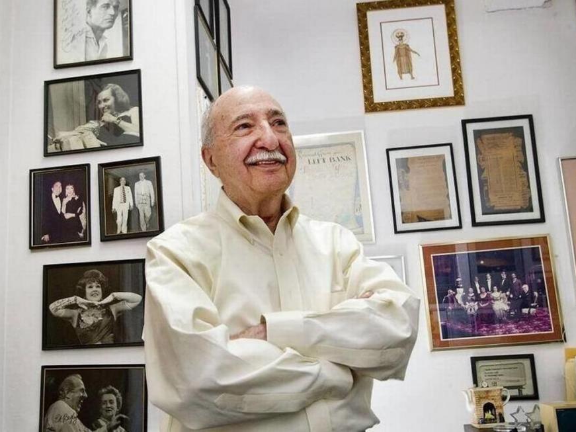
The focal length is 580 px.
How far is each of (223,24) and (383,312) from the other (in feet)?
6.03

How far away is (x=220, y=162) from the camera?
4.32 feet

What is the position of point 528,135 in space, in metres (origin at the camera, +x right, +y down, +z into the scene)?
(1.09, -0.37, 2.63)

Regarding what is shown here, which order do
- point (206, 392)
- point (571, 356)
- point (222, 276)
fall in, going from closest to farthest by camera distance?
point (206, 392), point (222, 276), point (571, 356)

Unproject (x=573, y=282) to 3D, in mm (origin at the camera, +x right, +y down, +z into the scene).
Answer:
(1242, 291, 2515)

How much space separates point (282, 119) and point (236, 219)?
260mm

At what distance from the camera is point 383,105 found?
8.78 ft

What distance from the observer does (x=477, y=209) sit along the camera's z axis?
258 centimetres

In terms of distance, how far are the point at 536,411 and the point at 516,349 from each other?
0.29 m

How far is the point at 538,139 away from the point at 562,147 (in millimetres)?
110

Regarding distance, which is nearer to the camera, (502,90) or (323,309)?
(323,309)

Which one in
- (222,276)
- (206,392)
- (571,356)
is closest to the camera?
(206,392)

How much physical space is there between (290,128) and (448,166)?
0.74 meters

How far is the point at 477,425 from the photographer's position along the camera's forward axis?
2214mm

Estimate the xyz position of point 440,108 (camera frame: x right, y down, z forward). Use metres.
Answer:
(0.70, -0.50, 2.67)

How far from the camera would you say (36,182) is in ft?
5.86

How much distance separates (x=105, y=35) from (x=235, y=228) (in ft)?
3.09

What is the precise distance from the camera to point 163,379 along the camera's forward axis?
1062mm

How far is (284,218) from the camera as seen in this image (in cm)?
132

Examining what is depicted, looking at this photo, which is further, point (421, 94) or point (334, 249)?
point (421, 94)

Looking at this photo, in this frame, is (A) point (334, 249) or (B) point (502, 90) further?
(B) point (502, 90)

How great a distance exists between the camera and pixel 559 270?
2.53 meters

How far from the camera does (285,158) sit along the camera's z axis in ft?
4.26
